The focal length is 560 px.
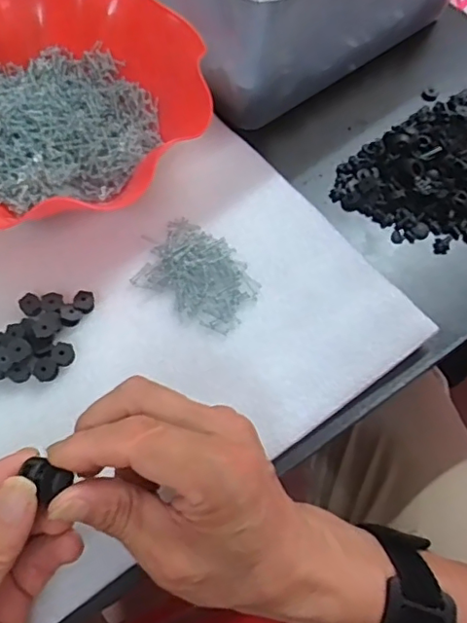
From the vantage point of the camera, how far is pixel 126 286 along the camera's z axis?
0.367 meters

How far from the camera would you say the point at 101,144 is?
0.392 meters

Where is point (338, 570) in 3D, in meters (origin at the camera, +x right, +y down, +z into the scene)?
(0.048, 0.119, 0.278)

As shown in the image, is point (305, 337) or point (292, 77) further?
point (292, 77)

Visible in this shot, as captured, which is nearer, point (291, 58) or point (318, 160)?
point (291, 58)

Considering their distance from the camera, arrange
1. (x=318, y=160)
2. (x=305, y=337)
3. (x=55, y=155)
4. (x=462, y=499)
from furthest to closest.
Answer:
(x=462, y=499) > (x=318, y=160) > (x=55, y=155) > (x=305, y=337)

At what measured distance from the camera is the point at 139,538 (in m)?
0.244

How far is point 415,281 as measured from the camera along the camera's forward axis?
15.28 inches

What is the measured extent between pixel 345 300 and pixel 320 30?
0.196 m

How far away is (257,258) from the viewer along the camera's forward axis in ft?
1.229

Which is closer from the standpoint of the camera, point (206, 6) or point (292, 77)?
point (206, 6)

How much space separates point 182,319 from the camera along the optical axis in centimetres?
35.7

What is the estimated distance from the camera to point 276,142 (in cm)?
45.9

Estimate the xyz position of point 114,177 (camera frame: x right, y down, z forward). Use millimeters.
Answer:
(-84, -94, 383)

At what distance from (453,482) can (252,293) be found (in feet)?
0.837

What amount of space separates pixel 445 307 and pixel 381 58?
248 millimetres

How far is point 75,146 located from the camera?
39.3 cm

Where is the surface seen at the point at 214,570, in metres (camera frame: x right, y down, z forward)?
(-0.009, 0.107, 0.244)

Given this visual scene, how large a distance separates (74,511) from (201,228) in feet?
0.686

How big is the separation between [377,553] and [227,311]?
0.501 feet

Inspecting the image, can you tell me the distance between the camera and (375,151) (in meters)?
0.427

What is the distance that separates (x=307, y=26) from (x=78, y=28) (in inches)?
7.27

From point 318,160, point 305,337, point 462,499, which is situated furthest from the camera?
point 462,499
